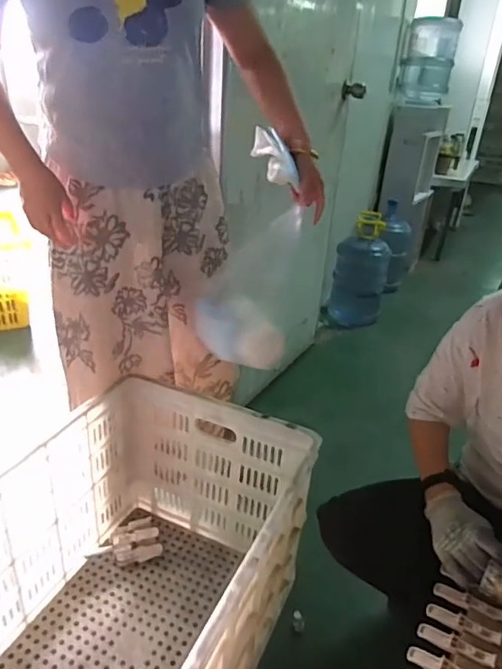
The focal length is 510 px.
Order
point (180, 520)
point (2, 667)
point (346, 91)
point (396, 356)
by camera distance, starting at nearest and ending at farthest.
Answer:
point (2, 667) < point (180, 520) < point (346, 91) < point (396, 356)

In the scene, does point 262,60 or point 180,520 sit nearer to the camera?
point 262,60

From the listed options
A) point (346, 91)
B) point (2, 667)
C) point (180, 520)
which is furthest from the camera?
point (346, 91)

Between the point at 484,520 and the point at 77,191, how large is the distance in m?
0.923

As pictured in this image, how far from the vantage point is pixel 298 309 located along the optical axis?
196.9 cm

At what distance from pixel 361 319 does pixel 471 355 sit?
1.597 meters

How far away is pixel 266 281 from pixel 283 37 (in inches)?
28.69

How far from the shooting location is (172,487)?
123.4 centimetres

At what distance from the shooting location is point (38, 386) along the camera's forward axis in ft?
6.534

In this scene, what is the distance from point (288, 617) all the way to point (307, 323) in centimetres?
117.8

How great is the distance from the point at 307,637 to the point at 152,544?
38.6 cm

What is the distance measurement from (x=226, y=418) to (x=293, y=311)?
3.085 feet

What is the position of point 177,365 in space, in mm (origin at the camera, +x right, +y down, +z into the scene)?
(-175, 75, 1202)

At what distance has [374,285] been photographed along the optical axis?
2.392 meters

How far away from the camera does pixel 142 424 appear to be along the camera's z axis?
1176 millimetres

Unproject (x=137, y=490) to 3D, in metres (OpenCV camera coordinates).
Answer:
(-0.286, 0.393, 1.261)

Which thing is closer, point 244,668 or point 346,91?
point 244,668

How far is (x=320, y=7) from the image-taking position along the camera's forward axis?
4.902ft

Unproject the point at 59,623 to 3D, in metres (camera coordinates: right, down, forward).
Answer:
(-0.392, 0.592, 1.011)

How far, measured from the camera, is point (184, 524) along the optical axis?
4.137ft

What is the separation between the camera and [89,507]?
111.2 cm

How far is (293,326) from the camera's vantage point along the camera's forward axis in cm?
197.4
